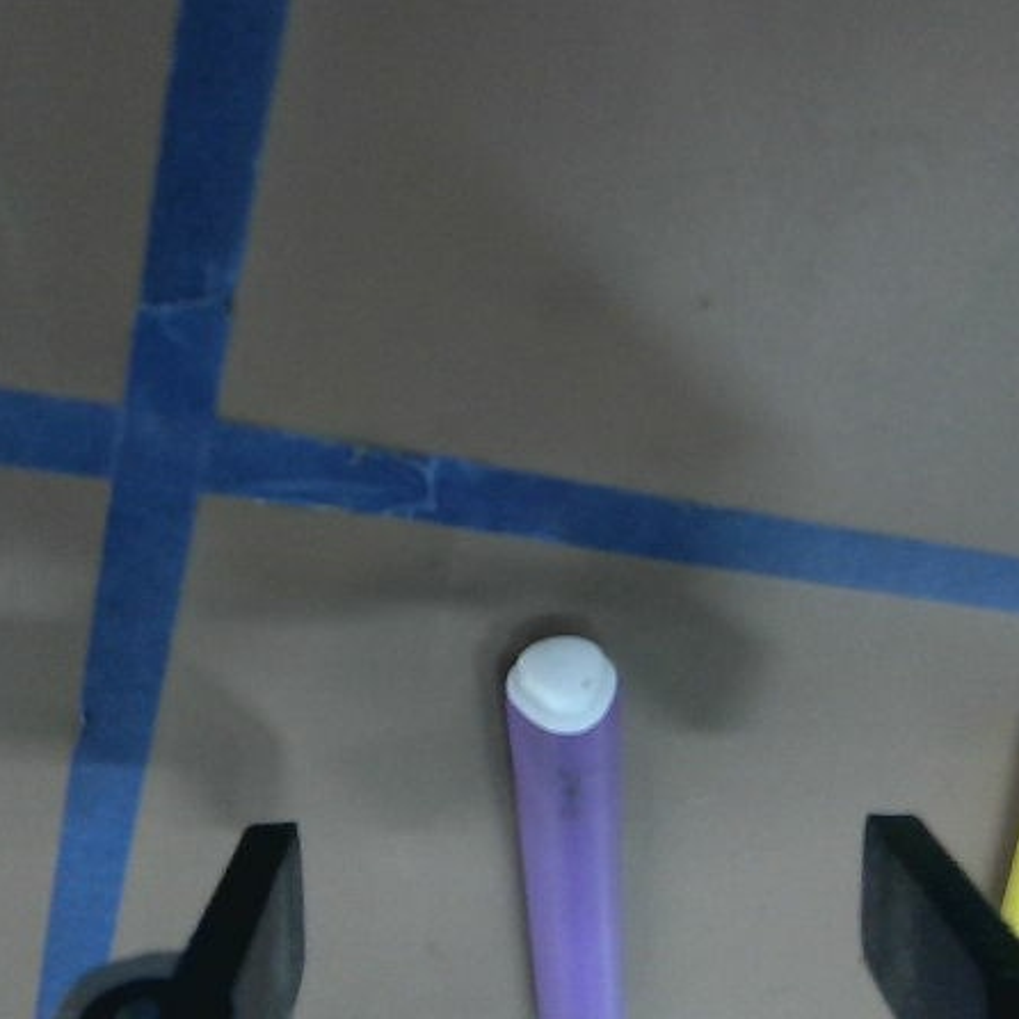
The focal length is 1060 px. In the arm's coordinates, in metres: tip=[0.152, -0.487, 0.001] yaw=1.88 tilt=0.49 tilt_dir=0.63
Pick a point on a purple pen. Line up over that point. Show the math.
Purple pen: at (572, 837)
Going straight down, the gripper lands at: (564, 809)
Gap right in the image ≈ 0.002 m
Gap up in the image ≈ -0.007 m
Image right, in the arm's axes = (cos(yaw), sin(yaw)) = (cos(1.88), sin(1.88)) = (-0.304, 0.953)
Image up, in the arm's axes = (-sin(yaw), cos(yaw)) = (-0.953, -0.304)
Move = gap right × image right + gap up × image up = 0.002 × (-0.304, 0.953) + (-0.007) × (-0.953, -0.304) = (0.006, 0.004) m
New position = tip + move = (0.152, -0.487) + (0.006, 0.004) = (0.158, -0.483) m
Length of the move = √(0.006² + 0.004²) = 0.007 m
Already lined up (within 0.02 m)? 0.007 < 0.02, so yes
